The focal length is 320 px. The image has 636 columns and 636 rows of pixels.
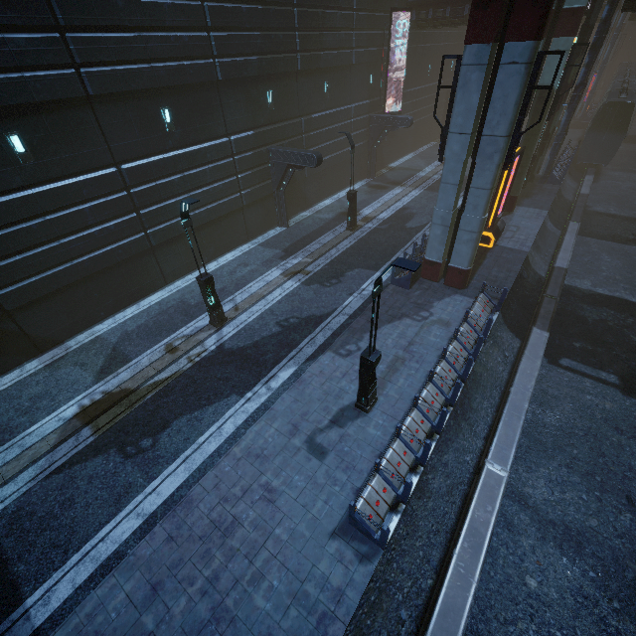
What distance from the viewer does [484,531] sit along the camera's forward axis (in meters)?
8.12

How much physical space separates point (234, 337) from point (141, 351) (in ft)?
12.5

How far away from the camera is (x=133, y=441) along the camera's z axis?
10.1m

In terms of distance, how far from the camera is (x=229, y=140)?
16.6 metres

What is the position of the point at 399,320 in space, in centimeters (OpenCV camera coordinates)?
(359, 11, 1393)

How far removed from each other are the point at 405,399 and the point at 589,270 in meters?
15.4

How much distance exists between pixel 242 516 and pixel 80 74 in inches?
608

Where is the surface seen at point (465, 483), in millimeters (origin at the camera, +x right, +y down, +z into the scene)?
(4474, 5016, 9641)

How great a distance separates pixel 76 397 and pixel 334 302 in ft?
35.5

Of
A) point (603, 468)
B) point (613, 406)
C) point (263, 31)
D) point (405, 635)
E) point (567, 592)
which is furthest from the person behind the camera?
point (263, 31)

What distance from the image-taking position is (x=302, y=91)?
776 inches

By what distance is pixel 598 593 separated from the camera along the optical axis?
7.66 meters

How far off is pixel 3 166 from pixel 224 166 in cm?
891

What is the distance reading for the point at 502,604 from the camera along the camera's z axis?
759 centimetres

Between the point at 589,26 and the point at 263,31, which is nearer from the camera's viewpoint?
the point at 263,31

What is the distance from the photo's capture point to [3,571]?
764 cm

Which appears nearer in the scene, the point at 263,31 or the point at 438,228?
the point at 438,228

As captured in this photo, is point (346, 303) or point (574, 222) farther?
point (574, 222)

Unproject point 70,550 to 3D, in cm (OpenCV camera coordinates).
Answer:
(-618, 578, 792)

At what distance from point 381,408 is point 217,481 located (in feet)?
17.9

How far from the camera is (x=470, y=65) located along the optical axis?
1064 cm

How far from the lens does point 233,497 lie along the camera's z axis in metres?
8.69

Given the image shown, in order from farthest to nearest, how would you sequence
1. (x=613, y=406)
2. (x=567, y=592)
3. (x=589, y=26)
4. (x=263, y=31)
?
(x=589, y=26)
(x=263, y=31)
(x=613, y=406)
(x=567, y=592)
